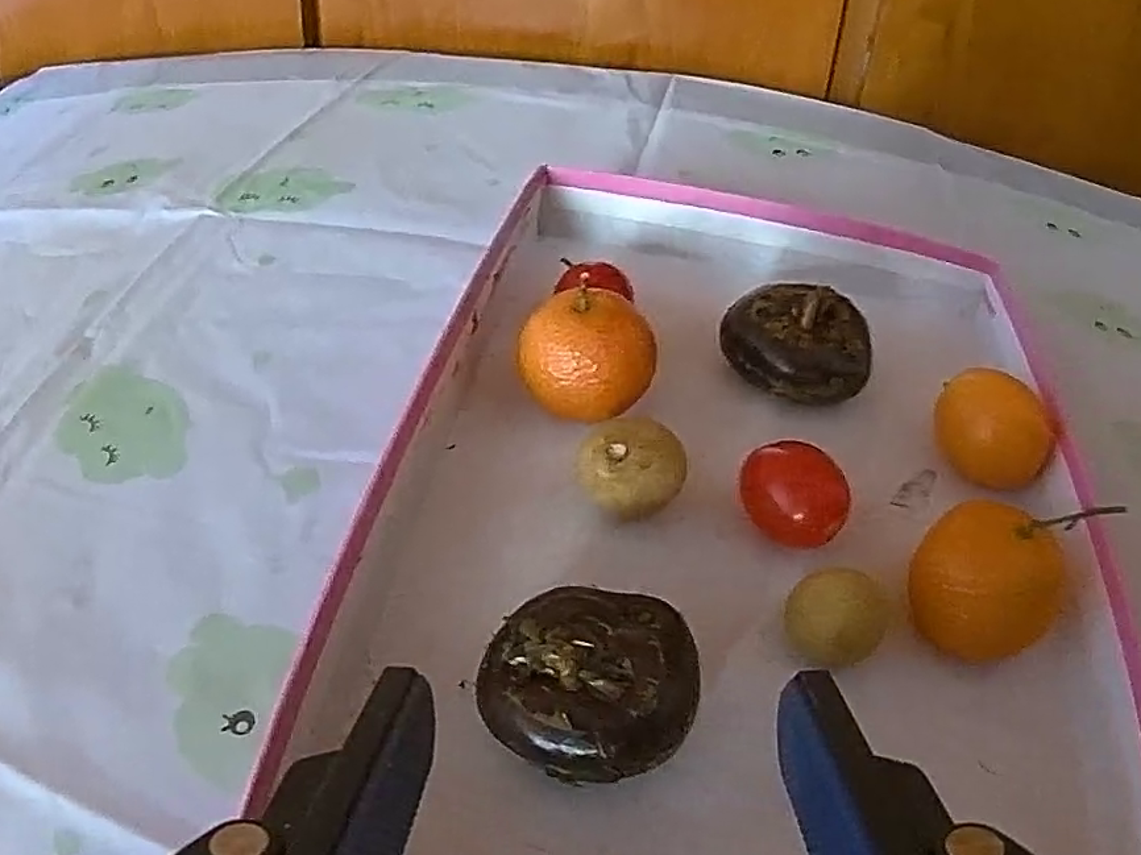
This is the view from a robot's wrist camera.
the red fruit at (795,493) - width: 2.7 cm
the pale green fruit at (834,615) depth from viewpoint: 17.8 cm
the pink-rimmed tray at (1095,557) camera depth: 19.1 cm
